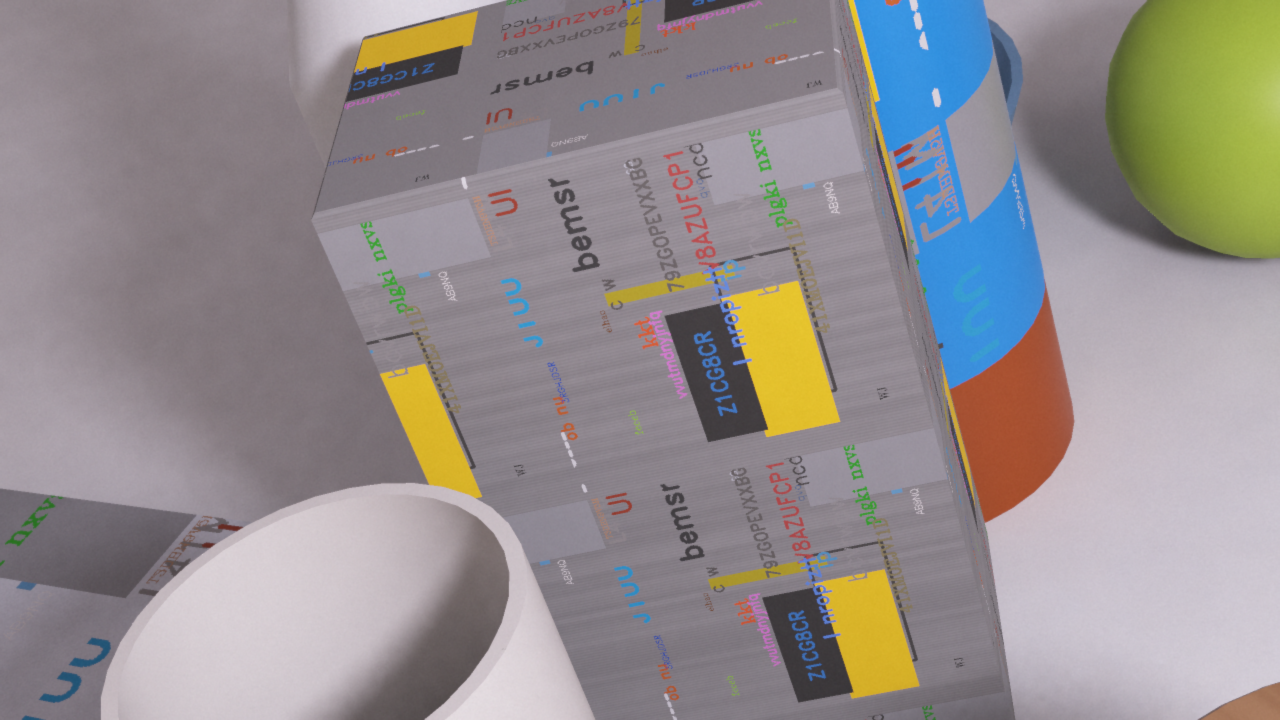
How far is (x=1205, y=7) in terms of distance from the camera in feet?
1.70

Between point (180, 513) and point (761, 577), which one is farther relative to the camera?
point (180, 513)

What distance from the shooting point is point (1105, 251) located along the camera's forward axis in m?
0.58

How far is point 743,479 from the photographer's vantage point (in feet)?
1.34

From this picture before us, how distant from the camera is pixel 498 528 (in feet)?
1.21

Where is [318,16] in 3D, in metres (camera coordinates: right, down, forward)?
(-0.066, -0.070, 0.448)

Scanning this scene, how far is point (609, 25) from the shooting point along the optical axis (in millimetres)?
402

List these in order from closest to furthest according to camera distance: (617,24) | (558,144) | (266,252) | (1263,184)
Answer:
1. (558,144)
2. (617,24)
3. (1263,184)
4. (266,252)

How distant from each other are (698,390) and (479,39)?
0.08 m

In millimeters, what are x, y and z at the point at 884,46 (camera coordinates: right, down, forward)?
(49, -62, 435)

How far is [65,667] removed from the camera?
544 mm

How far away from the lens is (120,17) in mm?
903

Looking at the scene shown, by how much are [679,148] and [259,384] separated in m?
0.30

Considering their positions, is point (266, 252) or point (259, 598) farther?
point (266, 252)

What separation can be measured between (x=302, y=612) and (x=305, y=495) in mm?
194

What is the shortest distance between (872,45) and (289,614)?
159 millimetres

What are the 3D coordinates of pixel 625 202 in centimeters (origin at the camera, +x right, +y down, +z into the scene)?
(-0.2, -2.7, 37.3)

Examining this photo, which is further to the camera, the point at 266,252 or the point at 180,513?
the point at 266,252

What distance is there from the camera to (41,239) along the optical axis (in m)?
0.76

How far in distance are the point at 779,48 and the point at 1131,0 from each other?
33.1 cm

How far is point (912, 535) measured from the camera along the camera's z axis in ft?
1.36

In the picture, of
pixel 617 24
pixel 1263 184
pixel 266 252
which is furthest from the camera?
pixel 266 252

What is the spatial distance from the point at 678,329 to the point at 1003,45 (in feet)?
0.81
